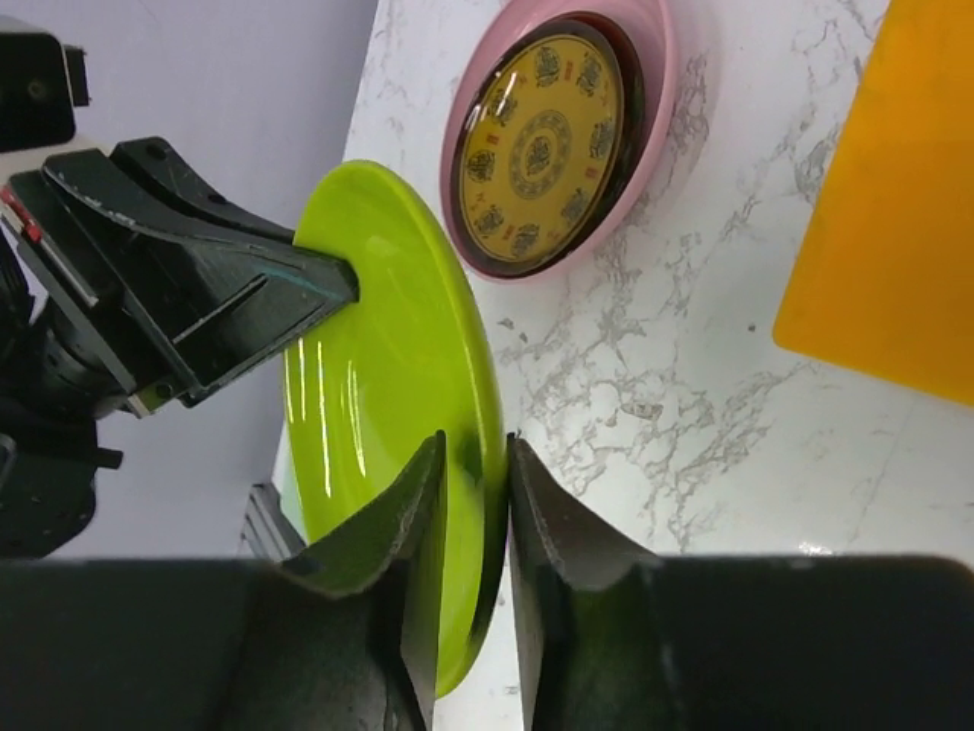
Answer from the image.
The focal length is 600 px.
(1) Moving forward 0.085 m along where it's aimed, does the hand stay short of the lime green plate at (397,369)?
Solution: no
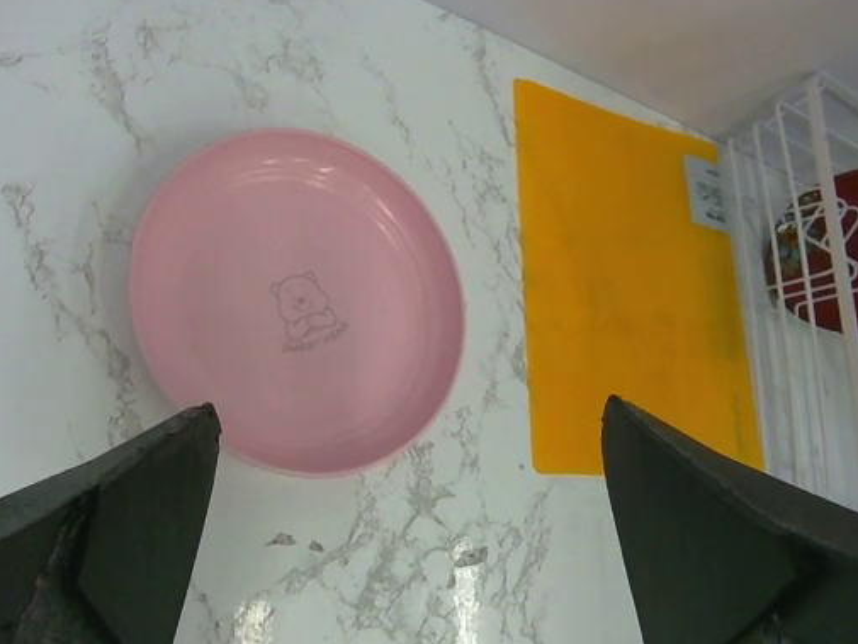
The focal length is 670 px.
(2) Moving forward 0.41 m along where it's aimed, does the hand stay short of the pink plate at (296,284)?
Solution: no
